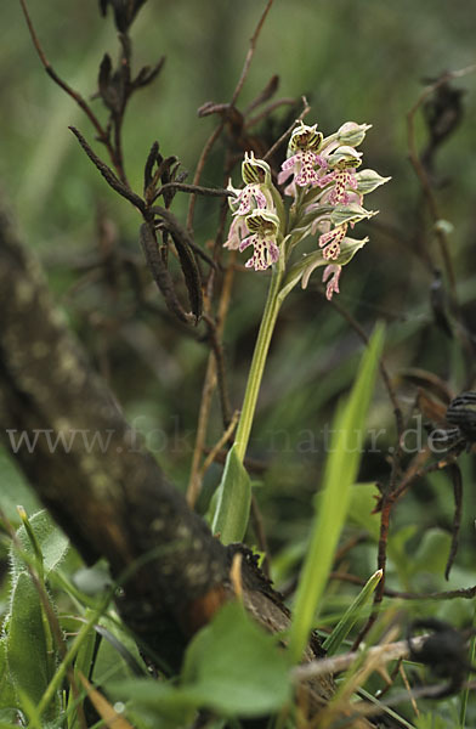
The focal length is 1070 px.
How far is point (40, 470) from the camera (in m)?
0.218
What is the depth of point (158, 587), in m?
0.226
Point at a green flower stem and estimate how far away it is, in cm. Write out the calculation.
Pixel: (259, 363)
Opposite edges: (239, 458), (278, 266)
Size in pixels = √((278 - 239)² + (458 - 266)²) = 196 px
Real size ≈ 5.2 cm
Distance = focal length × real size / size in pixels = 1070 × 5.2 / 196 = 28.4 cm
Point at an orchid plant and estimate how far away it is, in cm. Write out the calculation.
Pixel: (275, 249)
Opposite edges: (224, 541), (347, 122)
Size in pixels = √((347 - 224)² + (541 - 122)²) = 437 px
Real size ≈ 11.9 cm
Distance = focal length × real size / size in pixels = 1070 × 11.9 / 437 = 29.1 cm
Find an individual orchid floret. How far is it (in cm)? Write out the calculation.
Pixel: (302, 159)
Opposite edges: (294, 195), (315, 124)
Size in pixels = √((315 - 294)² + (195 - 124)²) = 74 px
Real size ≈ 2.0 cm
Distance = focal length × real size / size in pixels = 1070 × 2.0 / 74 = 28.9 cm
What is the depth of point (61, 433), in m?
0.217
